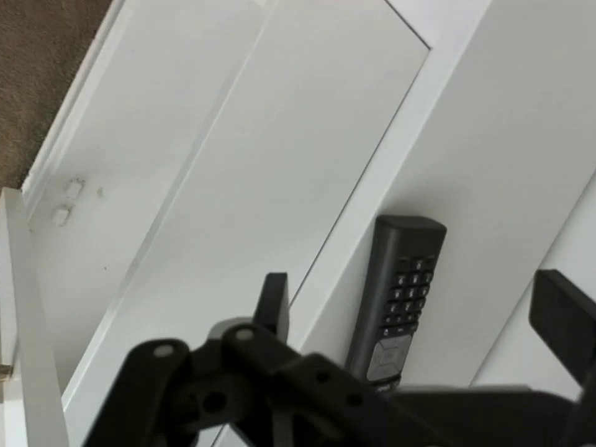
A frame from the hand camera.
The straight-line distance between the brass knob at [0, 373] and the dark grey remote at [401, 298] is 15.3 inches.
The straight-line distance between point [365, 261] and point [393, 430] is 8.9 inches.
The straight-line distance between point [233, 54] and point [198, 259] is 21.3 inches.
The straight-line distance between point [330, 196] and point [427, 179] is 12.7 inches.
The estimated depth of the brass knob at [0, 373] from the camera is 17.6 inches.
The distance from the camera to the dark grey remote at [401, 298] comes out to 11.9 inches.
